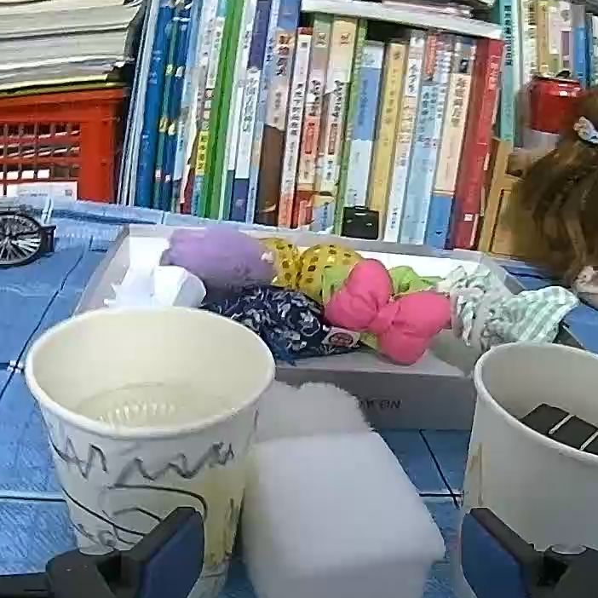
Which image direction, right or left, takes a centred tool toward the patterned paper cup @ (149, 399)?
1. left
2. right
1. left
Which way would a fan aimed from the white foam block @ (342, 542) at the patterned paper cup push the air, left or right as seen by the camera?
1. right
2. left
2. left
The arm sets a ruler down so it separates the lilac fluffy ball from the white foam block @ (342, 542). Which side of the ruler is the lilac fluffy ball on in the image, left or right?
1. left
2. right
1. left
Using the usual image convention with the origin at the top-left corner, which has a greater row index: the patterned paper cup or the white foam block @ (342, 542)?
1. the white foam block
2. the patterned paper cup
1. the white foam block
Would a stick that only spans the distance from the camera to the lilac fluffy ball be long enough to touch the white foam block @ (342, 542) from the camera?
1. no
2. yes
2. yes
